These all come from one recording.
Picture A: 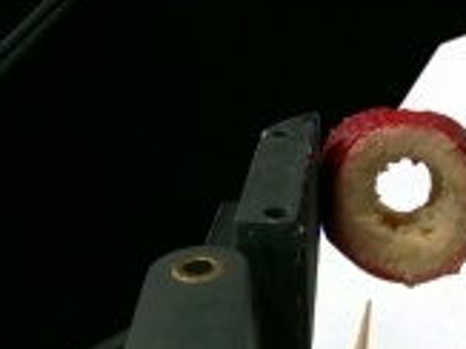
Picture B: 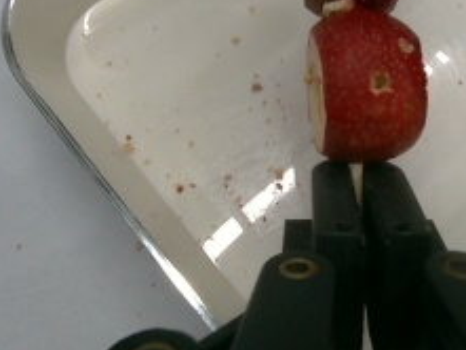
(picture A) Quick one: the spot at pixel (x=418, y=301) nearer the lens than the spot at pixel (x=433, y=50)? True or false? True.
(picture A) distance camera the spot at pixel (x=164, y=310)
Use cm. 6.5 centimeters.
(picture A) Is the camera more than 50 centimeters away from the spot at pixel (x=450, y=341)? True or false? False.
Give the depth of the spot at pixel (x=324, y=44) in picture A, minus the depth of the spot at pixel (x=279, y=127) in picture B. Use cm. 125.8 centimeters.
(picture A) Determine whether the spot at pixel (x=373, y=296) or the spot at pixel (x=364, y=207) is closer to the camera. The spot at pixel (x=364, y=207).
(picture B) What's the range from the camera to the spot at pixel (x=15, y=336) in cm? 12.1 centimeters.
